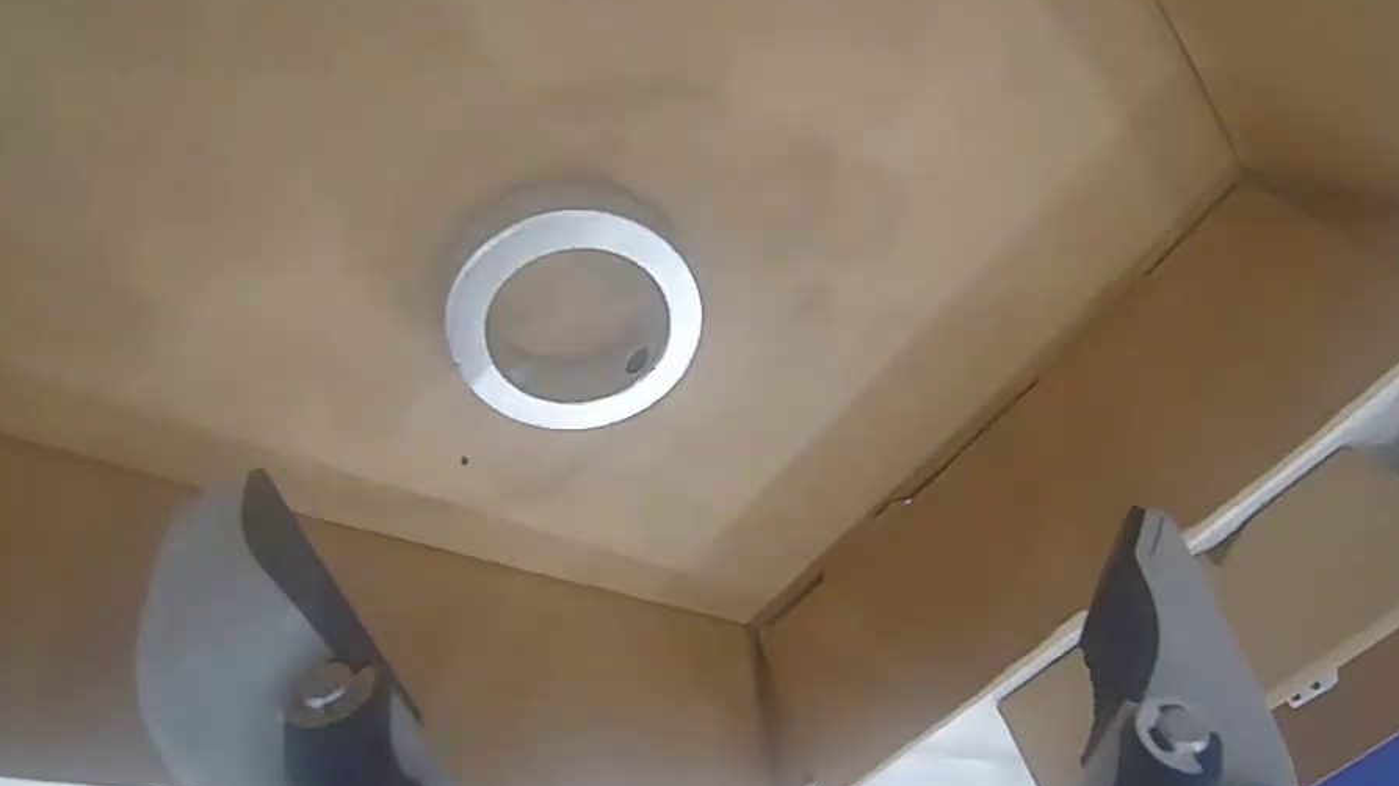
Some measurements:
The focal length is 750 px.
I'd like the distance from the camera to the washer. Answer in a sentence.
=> From the viewpoint of this photo, the washer is 16cm away.
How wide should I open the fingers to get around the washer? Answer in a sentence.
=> A gripper closing on the washer needs an opening of about 5cm.
